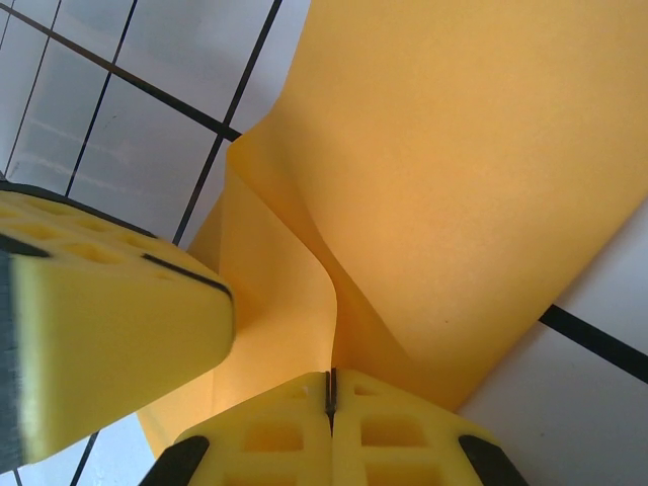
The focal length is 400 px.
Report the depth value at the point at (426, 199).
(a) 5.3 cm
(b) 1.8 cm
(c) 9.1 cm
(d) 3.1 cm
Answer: (c)
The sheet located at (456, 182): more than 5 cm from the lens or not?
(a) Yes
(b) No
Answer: (a)
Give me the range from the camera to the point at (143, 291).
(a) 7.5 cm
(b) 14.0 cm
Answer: (a)
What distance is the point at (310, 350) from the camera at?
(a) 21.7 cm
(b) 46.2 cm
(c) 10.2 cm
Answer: (c)
